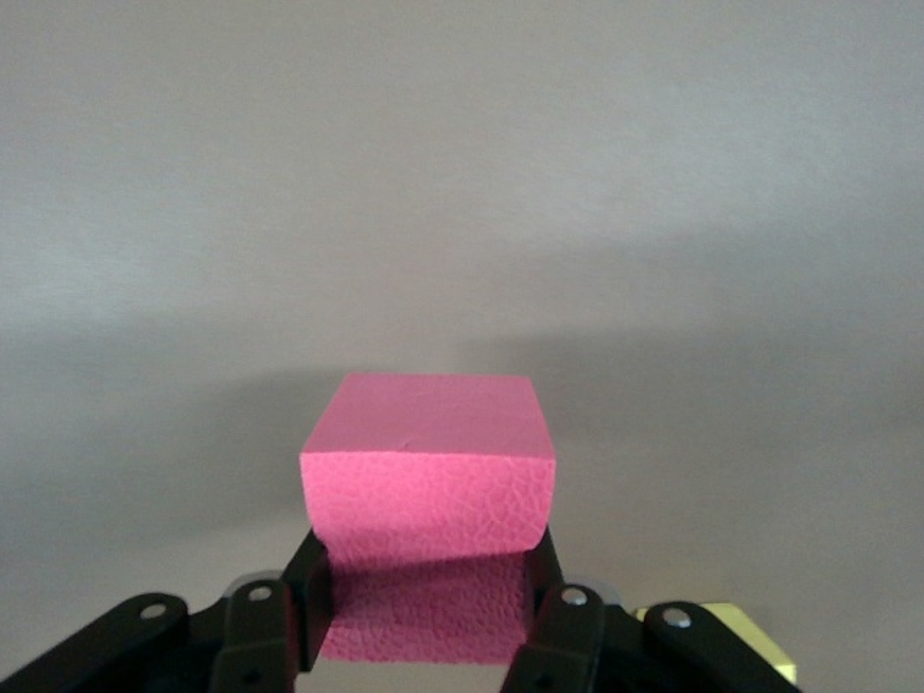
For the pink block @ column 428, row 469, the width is 5.7 cm.
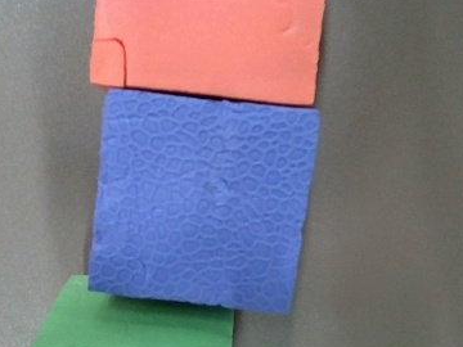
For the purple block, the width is 5.8 cm.
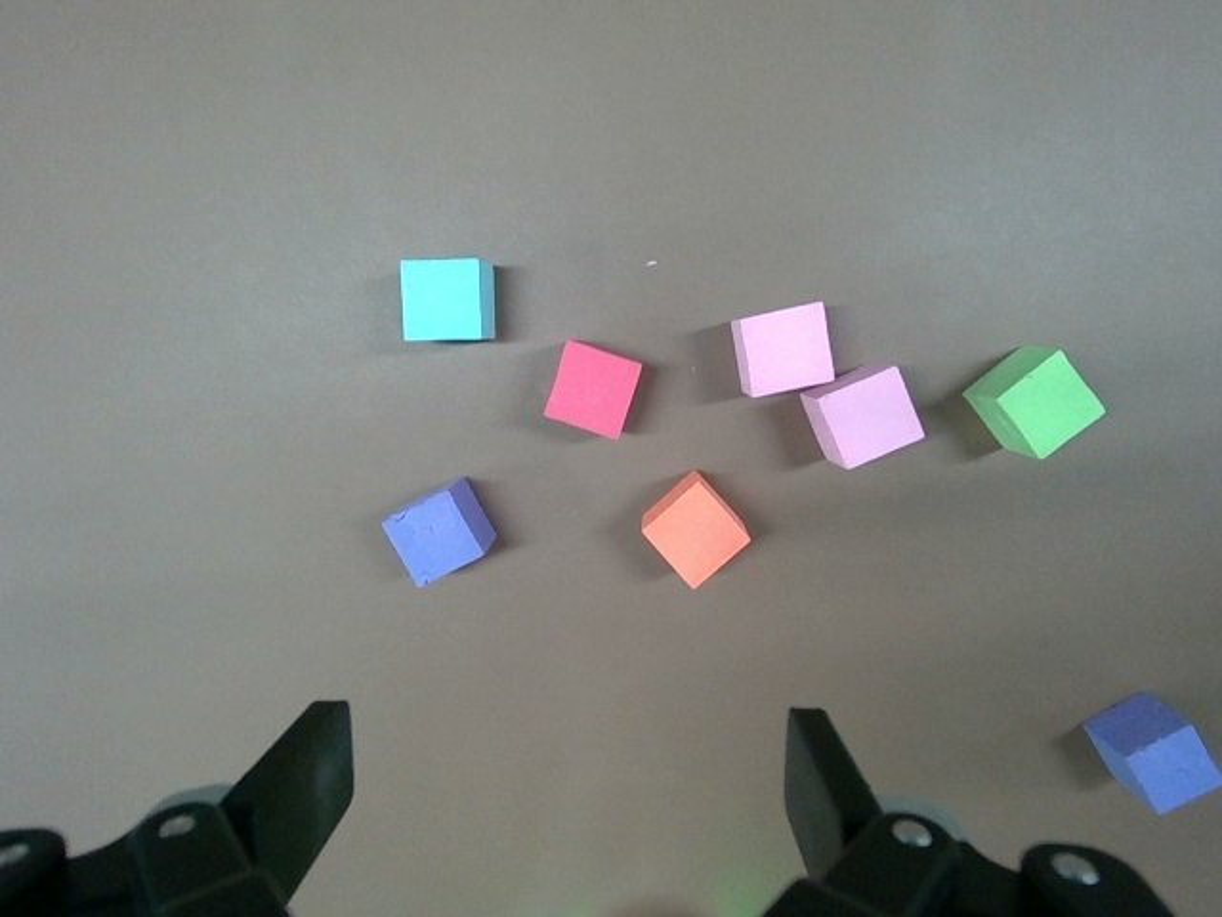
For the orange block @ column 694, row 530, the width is 6.4 cm.
